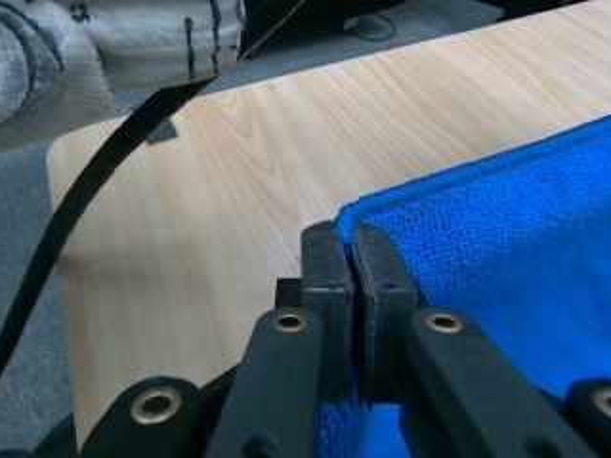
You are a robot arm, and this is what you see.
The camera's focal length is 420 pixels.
Operator: The spot at pixel x=367, y=121 from the spot at pixel x=21, y=226, distance, in inches?
Robot: About 41.3 inches.
Operator: Checking: how far is the spot at pixel x=371, y=291 from my camera right now, in inches?
Robot: I'd estimate 3.0 inches.
Operator: Please determine how far apart the spot at pixel x=363, y=241 and the spot at pixel x=342, y=37 are. Use inches.
Robot: About 59.2 inches, straight-line.
Operator: Which of these two is further from the camera: the spot at pixel x=342, y=37, the spot at pixel x=468, y=411?
Robot: The spot at pixel x=342, y=37, it's more distant.
Operator: Next: the spot at pixel x=419, y=371 or the spot at pixel x=363, y=241, which is closer to the camera?
Robot: That would be the spot at pixel x=419, y=371.
Operator: Quick one: depth of the spot at pixel x=21, y=226, in inches?
Robot: The depth is 40.3 inches.
Operator: Compute the norm of the vector from the spot at pixel x=419, y=371 to the spot at pixel x=468, y=411. Use inches.
Robot: Roughly 0.5 inches in a straight line.
Operator: distance camera the spot at pixel x=367, y=121
Use inches.
Robot: It's about 11.5 inches away.
